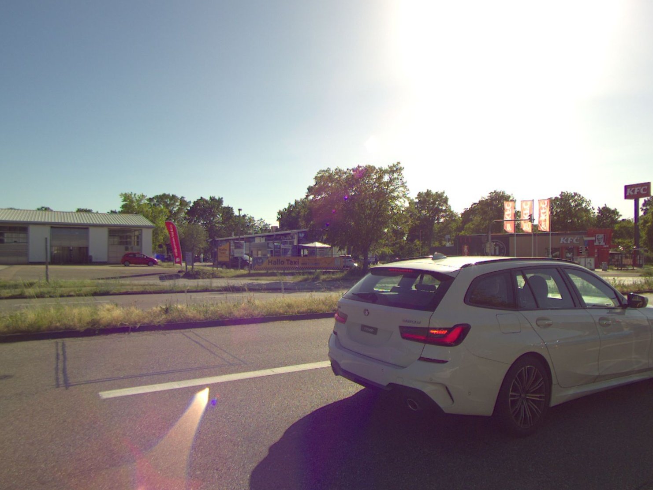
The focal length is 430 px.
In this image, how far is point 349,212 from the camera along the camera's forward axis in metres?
30.5

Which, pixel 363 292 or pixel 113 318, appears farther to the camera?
pixel 113 318

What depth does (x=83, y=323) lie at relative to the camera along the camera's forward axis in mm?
7543

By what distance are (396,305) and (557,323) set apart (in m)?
1.57

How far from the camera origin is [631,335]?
4.75 metres

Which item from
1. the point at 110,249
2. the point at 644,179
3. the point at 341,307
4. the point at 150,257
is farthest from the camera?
the point at 644,179

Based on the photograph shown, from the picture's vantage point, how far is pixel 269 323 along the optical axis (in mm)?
8875

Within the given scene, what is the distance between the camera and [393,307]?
11.8 feet

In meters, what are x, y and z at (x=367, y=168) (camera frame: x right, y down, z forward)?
(2.92, -5.31, 31.66)

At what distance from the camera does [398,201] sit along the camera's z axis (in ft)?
108

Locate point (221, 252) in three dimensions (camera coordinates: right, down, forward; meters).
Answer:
(-8.63, 0.62, 35.15)

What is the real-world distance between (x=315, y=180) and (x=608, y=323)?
30.0 meters

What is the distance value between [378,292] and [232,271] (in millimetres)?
29052

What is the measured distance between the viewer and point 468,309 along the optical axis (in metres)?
3.57

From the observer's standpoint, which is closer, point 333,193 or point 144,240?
point 333,193

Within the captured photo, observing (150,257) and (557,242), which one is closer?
(150,257)

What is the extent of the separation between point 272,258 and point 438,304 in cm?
3157

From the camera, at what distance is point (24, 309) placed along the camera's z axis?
764 centimetres

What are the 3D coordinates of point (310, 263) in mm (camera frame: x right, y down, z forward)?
(-1399, 1436, 36374)

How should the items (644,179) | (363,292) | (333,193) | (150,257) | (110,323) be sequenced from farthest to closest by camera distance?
(644,179) → (150,257) → (333,193) → (110,323) → (363,292)

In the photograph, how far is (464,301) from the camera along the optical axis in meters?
3.65

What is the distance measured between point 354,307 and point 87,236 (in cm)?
5441

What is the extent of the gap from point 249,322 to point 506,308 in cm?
615
